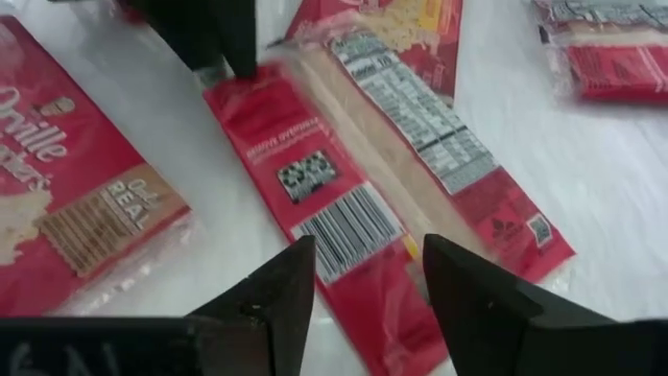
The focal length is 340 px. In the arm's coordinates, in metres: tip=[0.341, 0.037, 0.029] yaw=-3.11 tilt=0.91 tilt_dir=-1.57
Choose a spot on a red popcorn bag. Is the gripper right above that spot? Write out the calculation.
Red popcorn bag: pixel (89, 203)
Where the gripper would land: (360, 270)
Offset right in the picture ~ -0.106 m
Offset up in the picture ~ 0.021 m
Picture right, in the arm's axes = (cos(yaw), sin(yaw)) = (cos(-3.11), sin(-3.11)) = (-1.000, -0.032)
Picture up, in the arm's axes = (-sin(yaw), cos(yaw)) = (0.032, -1.000)
Move = offset right * picture right + offset up * picture up = -0.106 * (-1.000, -0.032) + 0.021 * (0.032, -1.000) = (0.107, -0.018) m
Target = tip + move = (0.341, 0.037) + (0.107, -0.018) = (0.448, 0.019) m
Length of the move = sqrt(0.107**2 + (-0.018)**2) = 0.109 m
Lined up (within 0.02 m)? 0.109 >= 0.02, so no
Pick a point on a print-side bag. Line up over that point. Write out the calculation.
Print-side bag: pixel (374, 172)
Where the gripper would land: (360, 270)
Offset right in the picture ~ 0.007 m
Offset up in the picture ~ 0.043 m
Picture right, in the arm's axes = (cos(yaw), sin(yaw)) = (cos(-3.11), sin(-3.11)) = (-1.000, -0.032)
Picture up, in the arm's axes = (-sin(yaw), cos(yaw)) = (0.032, -1.000)
Move = offset right * picture right + offset up * picture up = 0.007 * (-1.000, -0.032) + 0.043 * (0.032, -1.000) = (-0.006, -0.043) m
Target = tip + move = (0.341, 0.037) + (-0.006, -0.043) = (0.335, -0.006) m
Length of the move = sqrt((-0.006)**2 + (-0.043)**2) = 0.043 m
Lined up before the move (within 0.02 m)? 0.043 >= 0.02, so no
